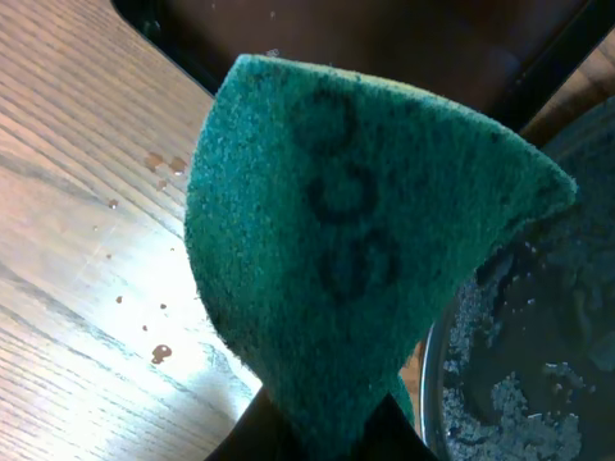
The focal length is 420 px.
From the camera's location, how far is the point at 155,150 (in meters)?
0.226

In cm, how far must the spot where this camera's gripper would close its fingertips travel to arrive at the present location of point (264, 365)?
3.3

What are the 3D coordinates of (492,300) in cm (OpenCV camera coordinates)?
(10.8, 4.1, 23.8)

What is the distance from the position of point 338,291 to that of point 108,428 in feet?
0.813

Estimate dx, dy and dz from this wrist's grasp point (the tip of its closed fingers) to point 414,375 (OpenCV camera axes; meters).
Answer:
(0.061, 0.053, 0.150)

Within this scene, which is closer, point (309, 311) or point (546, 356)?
point (309, 311)

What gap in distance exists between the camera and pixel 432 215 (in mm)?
60

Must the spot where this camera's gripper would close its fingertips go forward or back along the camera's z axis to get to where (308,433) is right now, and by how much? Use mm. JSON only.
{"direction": "back", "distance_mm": 31}

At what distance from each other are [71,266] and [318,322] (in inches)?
8.55

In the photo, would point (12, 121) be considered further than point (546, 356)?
No

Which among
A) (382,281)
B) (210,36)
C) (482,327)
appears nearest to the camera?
(382,281)

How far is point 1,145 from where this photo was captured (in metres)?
0.223

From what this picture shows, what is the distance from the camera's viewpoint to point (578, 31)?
0.221m

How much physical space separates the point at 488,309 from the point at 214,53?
20.9 centimetres

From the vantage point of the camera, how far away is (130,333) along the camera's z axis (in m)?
0.240

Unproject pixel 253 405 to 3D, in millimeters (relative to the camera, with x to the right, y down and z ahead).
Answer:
(-9, 29, 70)

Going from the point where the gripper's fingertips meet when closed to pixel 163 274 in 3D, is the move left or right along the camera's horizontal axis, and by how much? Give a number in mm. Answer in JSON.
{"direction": "left", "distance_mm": 83}

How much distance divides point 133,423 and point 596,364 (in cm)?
28.1

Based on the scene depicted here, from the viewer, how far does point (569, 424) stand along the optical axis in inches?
9.81

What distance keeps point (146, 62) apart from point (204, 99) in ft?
0.114

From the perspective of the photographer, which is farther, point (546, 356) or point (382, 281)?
point (546, 356)

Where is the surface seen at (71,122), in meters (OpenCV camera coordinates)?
(-0.124, -0.057, 0.223)

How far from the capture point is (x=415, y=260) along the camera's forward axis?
0.197 feet

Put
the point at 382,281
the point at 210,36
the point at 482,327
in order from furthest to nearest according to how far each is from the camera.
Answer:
the point at 482,327 → the point at 210,36 → the point at 382,281

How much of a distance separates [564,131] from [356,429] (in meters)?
0.230

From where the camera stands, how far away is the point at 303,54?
0.723 feet

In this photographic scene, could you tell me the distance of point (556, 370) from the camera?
244mm
